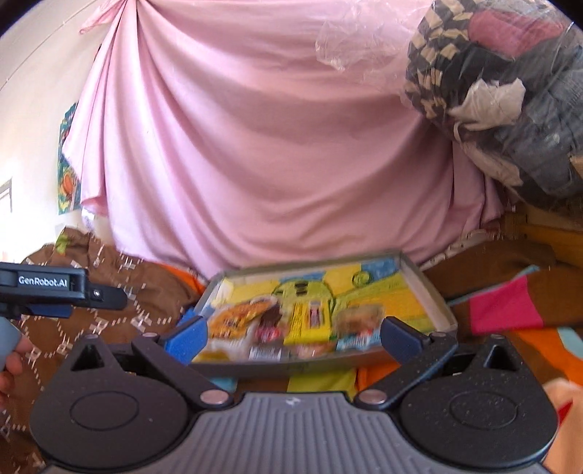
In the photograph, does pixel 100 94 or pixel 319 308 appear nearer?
pixel 319 308

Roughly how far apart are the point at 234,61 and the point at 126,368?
62.3cm

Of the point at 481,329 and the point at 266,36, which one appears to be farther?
the point at 266,36

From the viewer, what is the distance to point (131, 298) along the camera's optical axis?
14.23 inches

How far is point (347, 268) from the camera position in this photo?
48.3cm

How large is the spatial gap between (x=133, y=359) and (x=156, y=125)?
0.593 meters

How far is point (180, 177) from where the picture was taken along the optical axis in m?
0.512

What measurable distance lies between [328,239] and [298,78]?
13.56 inches

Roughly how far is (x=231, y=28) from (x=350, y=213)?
50.3cm

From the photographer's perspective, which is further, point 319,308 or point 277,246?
point 277,246

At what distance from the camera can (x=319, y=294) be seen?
442mm

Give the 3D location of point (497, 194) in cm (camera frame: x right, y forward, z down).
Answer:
(39.9, 41.2, -11.3)

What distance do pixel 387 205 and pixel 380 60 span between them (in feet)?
0.878

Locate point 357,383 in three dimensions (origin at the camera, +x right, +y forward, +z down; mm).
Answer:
(67, 255, 137)

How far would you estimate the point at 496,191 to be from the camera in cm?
41.3

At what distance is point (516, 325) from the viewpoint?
21.2cm

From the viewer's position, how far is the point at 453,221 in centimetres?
45.2

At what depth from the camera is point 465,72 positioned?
0.228m

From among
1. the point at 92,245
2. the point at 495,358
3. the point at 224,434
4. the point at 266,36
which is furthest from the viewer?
the point at 266,36

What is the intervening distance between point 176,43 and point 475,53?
620 mm

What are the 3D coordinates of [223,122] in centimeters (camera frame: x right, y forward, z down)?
(-14.6, 49.4, -26.5)

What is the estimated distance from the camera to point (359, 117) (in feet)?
1.559

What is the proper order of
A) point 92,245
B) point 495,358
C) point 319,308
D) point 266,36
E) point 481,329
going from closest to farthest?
point 495,358
point 481,329
point 319,308
point 92,245
point 266,36
